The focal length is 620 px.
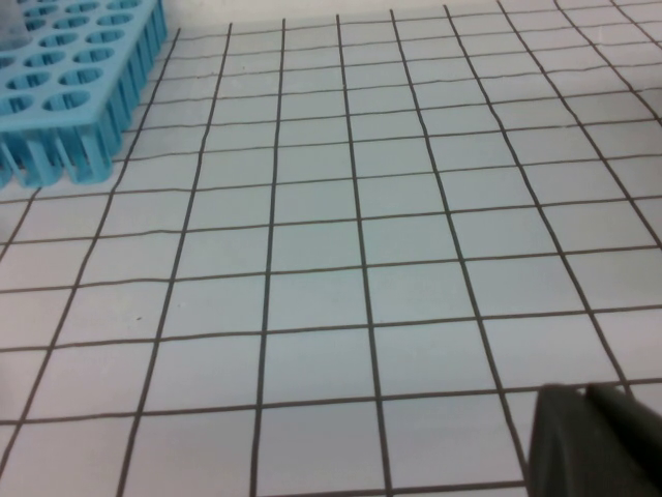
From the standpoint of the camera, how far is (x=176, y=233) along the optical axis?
354 millimetres

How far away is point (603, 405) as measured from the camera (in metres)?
0.102

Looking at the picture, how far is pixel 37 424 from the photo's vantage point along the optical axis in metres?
0.263

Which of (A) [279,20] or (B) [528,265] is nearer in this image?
(B) [528,265]

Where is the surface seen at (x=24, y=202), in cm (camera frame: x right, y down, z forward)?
(-18.2, -3.4, 38.5)

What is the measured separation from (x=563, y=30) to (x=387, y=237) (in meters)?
0.313

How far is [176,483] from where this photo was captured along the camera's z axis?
24.0 cm

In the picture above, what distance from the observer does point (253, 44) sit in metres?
0.549

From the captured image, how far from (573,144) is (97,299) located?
11.85 inches

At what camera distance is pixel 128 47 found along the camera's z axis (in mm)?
429

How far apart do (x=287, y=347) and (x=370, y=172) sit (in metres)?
0.147

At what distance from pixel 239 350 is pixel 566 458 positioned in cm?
21.3

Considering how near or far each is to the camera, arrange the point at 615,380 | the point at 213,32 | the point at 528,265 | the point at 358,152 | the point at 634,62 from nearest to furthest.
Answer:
the point at 615,380, the point at 528,265, the point at 358,152, the point at 634,62, the point at 213,32

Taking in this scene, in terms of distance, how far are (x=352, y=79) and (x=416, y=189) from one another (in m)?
0.154

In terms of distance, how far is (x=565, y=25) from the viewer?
1.775ft

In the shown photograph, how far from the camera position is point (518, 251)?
1.078ft

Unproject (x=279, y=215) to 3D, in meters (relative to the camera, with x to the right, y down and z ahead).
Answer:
(-0.025, -0.024, 0.361)

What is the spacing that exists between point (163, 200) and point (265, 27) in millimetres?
266

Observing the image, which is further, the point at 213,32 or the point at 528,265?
the point at 213,32

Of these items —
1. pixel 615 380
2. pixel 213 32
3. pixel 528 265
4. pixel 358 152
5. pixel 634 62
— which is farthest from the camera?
pixel 213 32

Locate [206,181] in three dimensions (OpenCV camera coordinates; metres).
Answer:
(-0.073, -0.047, 0.392)

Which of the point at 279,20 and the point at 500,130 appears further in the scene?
the point at 279,20

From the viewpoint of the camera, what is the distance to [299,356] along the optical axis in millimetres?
282
